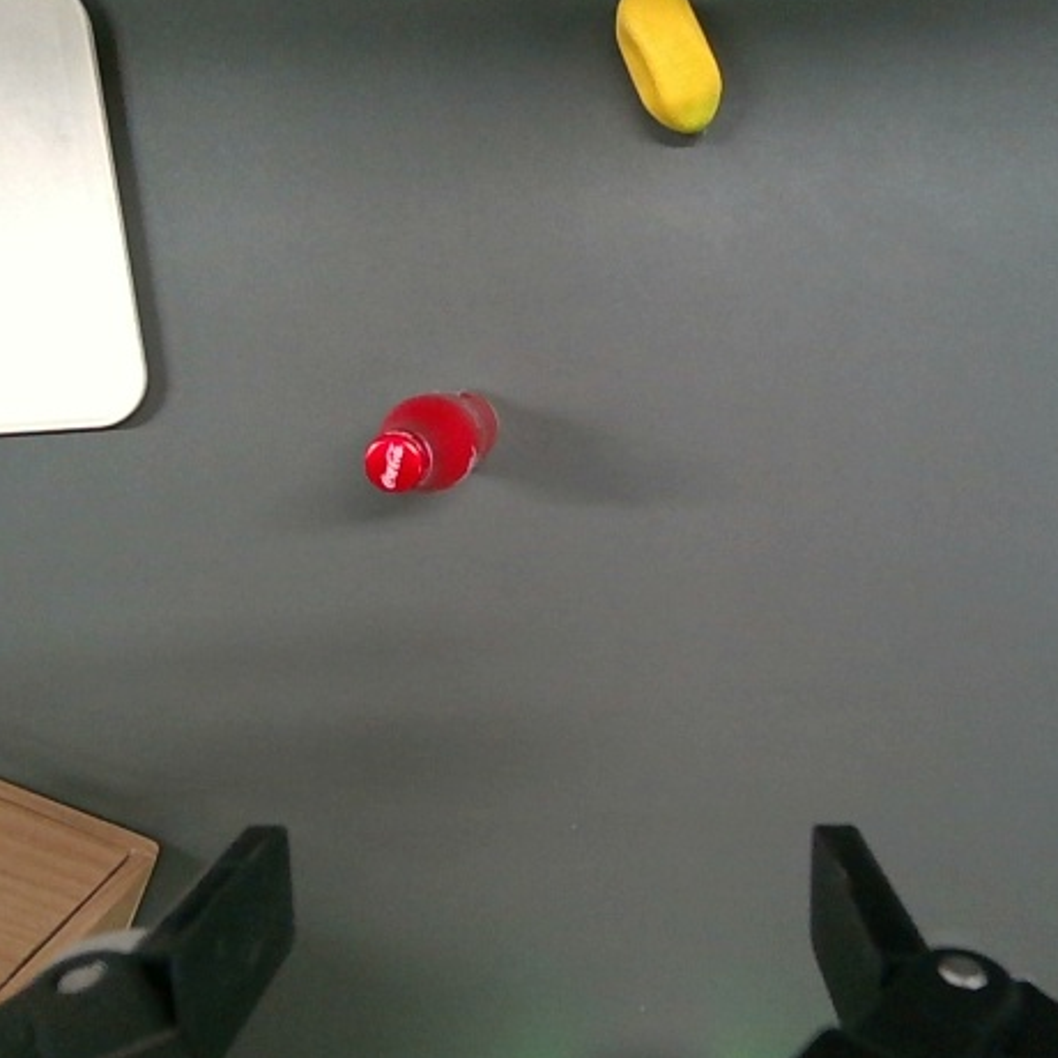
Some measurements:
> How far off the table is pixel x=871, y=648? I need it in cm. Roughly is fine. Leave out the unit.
0
